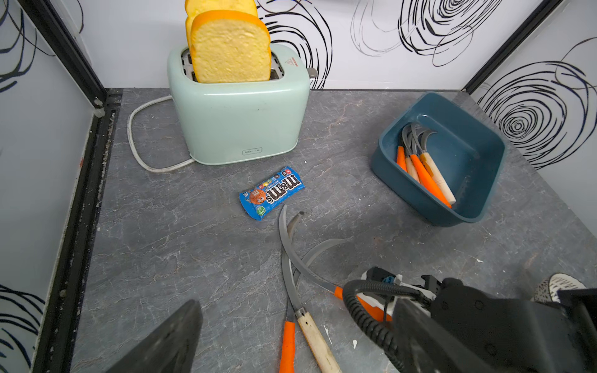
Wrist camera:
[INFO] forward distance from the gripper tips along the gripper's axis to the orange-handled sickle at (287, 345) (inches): 4.1
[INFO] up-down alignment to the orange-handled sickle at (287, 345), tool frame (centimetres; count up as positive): -22.8
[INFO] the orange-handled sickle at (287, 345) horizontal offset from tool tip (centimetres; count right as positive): -1.2
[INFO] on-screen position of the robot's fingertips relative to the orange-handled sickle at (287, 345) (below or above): above
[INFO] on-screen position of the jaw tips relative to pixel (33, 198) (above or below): below
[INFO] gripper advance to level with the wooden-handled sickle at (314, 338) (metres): 0.112
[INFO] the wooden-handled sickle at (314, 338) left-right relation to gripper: right
